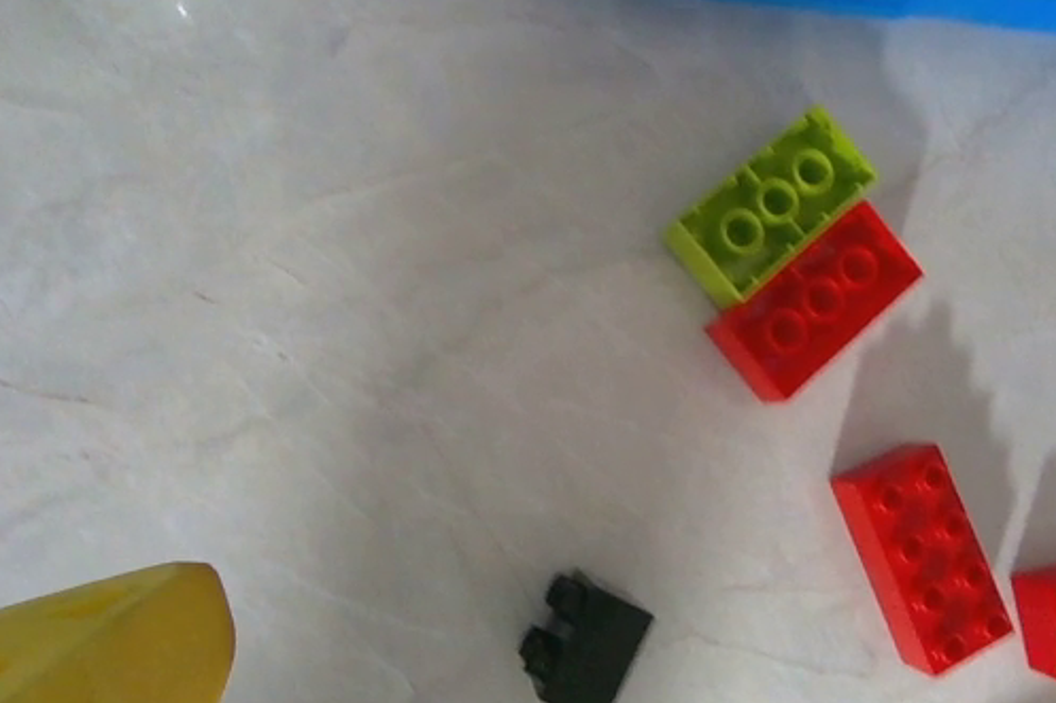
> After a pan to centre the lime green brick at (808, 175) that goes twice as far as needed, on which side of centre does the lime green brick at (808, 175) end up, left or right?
Left.
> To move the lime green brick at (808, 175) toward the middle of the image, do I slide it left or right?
Left.
